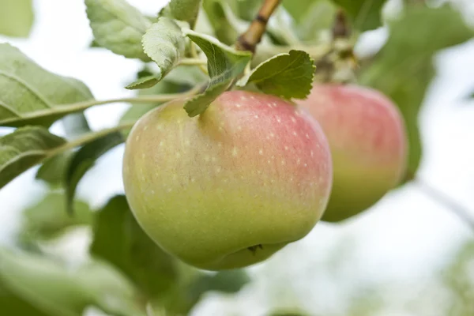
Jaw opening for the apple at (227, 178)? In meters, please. 0.069 metres
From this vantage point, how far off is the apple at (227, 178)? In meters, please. 0.283 metres
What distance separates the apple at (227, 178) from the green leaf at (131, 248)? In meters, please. 0.136 metres
